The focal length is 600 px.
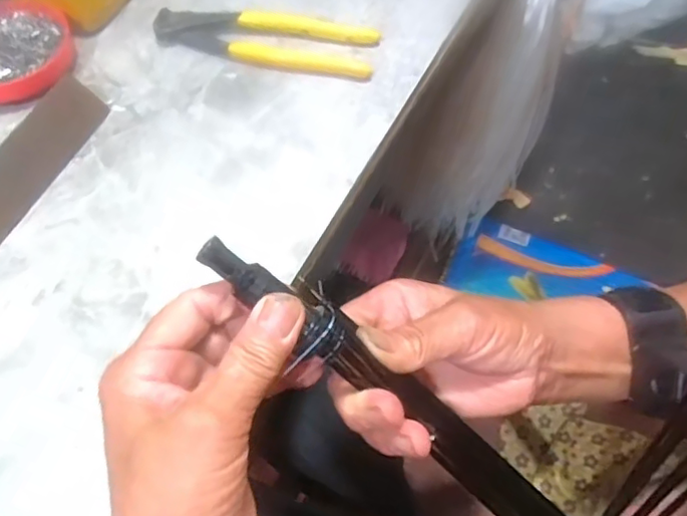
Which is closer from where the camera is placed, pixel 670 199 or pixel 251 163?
pixel 251 163

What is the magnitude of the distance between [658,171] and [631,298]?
1.20 m

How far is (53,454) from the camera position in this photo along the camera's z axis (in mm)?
286

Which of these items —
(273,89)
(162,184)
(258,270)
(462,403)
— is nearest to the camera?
(258,270)

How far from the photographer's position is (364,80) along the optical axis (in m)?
0.42

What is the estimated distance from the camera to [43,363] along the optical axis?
0.31m

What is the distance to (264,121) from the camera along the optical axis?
1.319ft

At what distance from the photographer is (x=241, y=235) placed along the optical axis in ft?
1.16

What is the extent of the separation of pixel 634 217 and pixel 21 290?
131.4cm

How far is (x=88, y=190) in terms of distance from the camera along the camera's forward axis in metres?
0.37

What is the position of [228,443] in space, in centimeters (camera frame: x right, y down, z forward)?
(-4.3, 6.9, 22.3)

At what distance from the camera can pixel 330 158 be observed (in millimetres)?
387

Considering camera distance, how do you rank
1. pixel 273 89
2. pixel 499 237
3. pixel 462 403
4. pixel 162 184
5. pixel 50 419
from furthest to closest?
pixel 499 237 → pixel 273 89 → pixel 162 184 → pixel 462 403 → pixel 50 419

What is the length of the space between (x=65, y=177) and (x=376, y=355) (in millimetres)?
237

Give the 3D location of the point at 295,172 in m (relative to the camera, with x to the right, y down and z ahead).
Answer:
(-0.031, -0.055, 0.380)

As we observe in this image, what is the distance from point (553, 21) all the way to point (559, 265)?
60.5 cm

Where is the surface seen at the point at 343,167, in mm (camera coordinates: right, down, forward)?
(0, -59, 383)

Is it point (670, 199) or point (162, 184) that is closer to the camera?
point (162, 184)

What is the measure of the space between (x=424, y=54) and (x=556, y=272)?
908 millimetres

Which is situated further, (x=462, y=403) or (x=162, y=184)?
(x=162, y=184)

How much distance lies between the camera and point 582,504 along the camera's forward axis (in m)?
0.41

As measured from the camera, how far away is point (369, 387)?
10.70 inches

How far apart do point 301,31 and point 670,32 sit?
1516 mm
